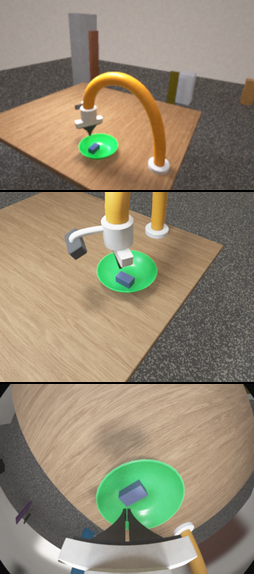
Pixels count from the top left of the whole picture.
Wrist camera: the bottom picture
Query: Determine whether the block at x=132, y=493 or the surface at x=149, y=510 is closer to the camera.
Result: The block at x=132, y=493.
Query: Determine whether the surface at x=43, y=489 or the bowl at x=156, y=486 is closer to the camera.
Result: The bowl at x=156, y=486.
Query: Determine whether the surface at x=130, y=466 or the surface at x=162, y=481 is closer to the camera.
Result: The surface at x=130, y=466.
Query: Determine whether the surface at x=181, y=472 or the surface at x=70, y=414 is closer to the camera.
Result: The surface at x=70, y=414.
Query: What distance is the surface at x=150, y=471 from the camera at?
Result: 17.5 cm.
Query: For the log: distance between the surface at x=130, y=466 and the bowl at x=156, y=486?
Result: 8.0 cm.
